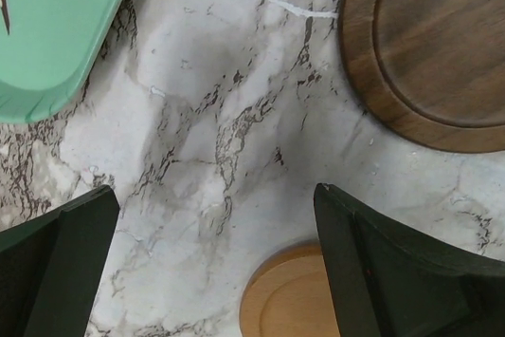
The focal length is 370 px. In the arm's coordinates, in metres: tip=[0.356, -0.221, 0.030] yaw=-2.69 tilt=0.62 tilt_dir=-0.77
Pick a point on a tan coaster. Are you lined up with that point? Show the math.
Tan coaster: at (289, 327)
Where the gripper would land if it went straight down: (223, 180)
Error right in the picture ~ 0.032 m
Error up in the picture ~ -0.070 m
Picture right, in the arm's axes = (cos(yaw), sin(yaw)) = (cos(-2.69), sin(-2.69)) = (-0.900, -0.436)
Picture up, in the arm's axes = (-sin(yaw), cos(yaw)) = (0.436, -0.900)
Move = error right * picture right + error up * picture up = 0.032 * (-0.900, -0.436) + (-0.070) * (0.436, -0.900) = (-0.059, 0.049) m
Goal = tip + move = (0.356, -0.221) + (-0.059, 0.049) = (0.297, -0.172) m
Length of the move = sqrt((-0.059)**2 + 0.049**2) = 0.077 m
Lined up (within 0.02 m)? 0.077 >= 0.02, so no
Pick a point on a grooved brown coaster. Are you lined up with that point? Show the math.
Grooved brown coaster: at (436, 22)
Where the gripper would land if it went straight down: (223, 180)
Error right in the picture ~ 0.073 m
Error up in the picture ~ 0.064 m
Picture right, in the arm's axes = (cos(yaw), sin(yaw)) = (cos(-2.69), sin(-2.69)) = (-0.900, -0.436)
Picture up, in the arm's axes = (-sin(yaw), cos(yaw)) = (0.436, -0.900)
Move = error right * picture right + error up * picture up = 0.073 * (-0.900, -0.436) + 0.064 * (0.436, -0.900) = (-0.038, -0.089) m
Goal = tip + move = (0.356, -0.221) + (-0.038, -0.089) = (0.318, -0.310) m
Length of the move = sqrt((-0.038)**2 + (-0.089)**2) = 0.097 m
Lined up (within 0.02 m)? 0.097 >= 0.02, so no
